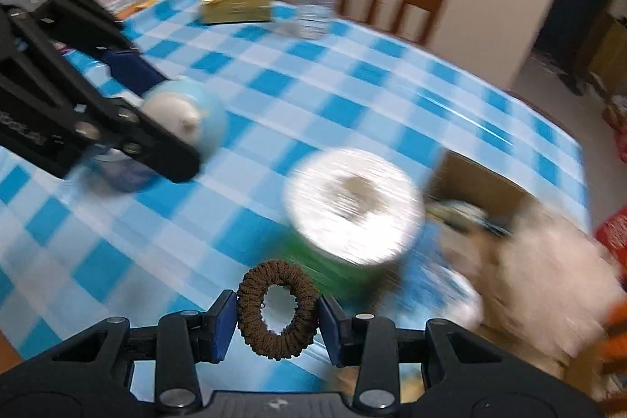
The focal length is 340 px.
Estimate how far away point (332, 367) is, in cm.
26.9
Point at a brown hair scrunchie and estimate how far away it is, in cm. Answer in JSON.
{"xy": [276, 272], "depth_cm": 15.6}
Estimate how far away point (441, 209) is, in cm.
28.8
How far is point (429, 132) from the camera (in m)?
0.42
